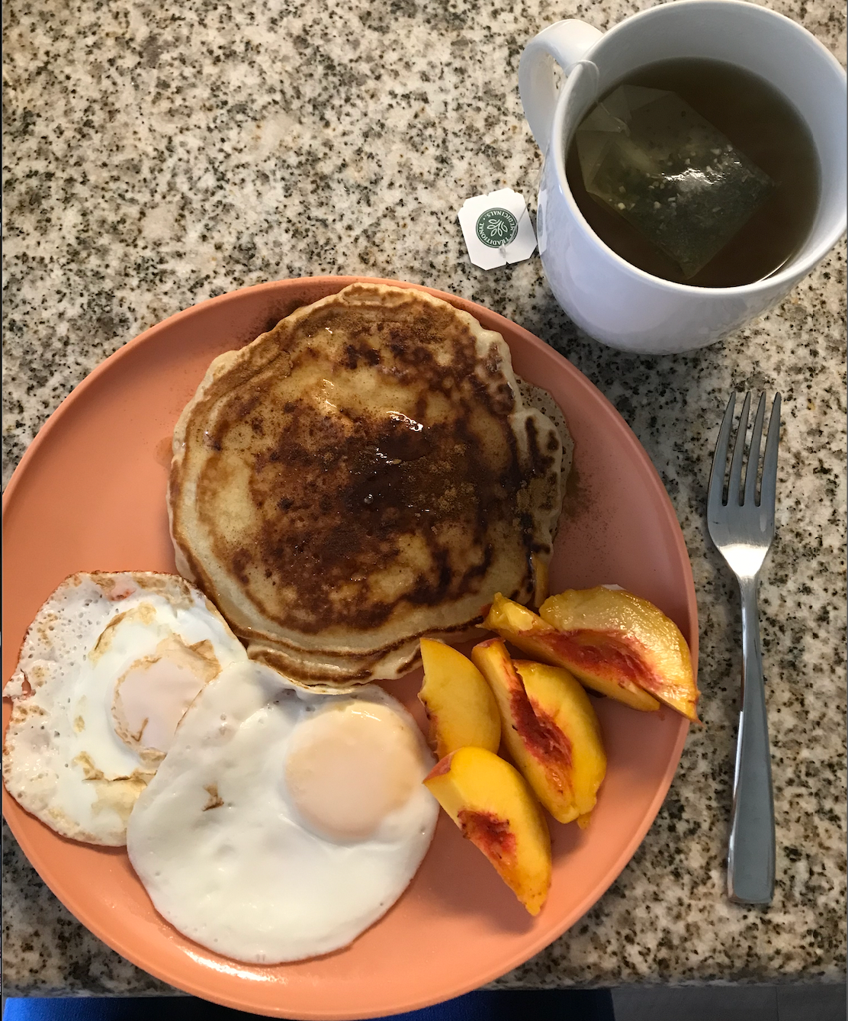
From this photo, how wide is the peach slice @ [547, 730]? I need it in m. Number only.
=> 0.03
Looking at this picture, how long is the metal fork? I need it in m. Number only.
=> 0.19
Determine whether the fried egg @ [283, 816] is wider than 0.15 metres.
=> No
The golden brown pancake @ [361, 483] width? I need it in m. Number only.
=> 0.14
